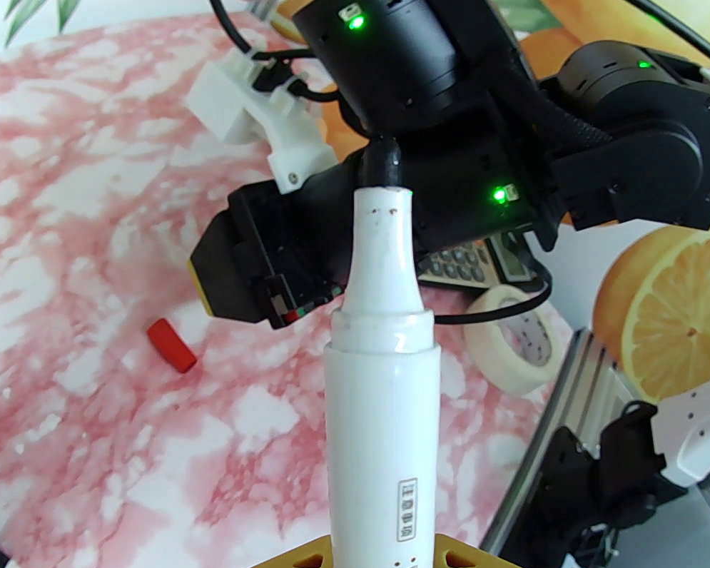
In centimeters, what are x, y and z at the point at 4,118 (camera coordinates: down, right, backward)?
(-16.2, -33.2, -33.2)

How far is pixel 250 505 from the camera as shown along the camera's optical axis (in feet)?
0.917

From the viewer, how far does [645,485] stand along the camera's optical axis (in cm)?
29.1

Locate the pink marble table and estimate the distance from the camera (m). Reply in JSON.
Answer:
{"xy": [81, 235], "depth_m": 0.322}

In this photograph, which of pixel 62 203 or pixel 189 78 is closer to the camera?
pixel 62 203

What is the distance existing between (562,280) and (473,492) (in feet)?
1.227

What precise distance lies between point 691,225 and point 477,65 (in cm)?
10.5

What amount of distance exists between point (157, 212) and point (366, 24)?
0.282 metres

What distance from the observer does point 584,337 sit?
0.624 metres

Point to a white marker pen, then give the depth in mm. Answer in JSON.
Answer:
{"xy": [380, 412], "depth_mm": 55}

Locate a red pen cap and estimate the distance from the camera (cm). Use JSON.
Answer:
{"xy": [170, 347], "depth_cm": 30.2}

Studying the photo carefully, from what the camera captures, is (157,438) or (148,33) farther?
(148,33)

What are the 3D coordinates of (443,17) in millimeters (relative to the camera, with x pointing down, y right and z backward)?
(-94, 29, -147)

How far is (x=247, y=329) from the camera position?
357mm

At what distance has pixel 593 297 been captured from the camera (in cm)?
62.0

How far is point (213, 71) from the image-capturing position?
0.746 ft

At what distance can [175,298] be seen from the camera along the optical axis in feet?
1.113

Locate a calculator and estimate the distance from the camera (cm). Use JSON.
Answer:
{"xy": [466, 267], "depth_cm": 51.4}

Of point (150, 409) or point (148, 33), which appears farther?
point (148, 33)

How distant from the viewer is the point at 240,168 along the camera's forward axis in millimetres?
452

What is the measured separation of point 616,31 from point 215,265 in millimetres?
534
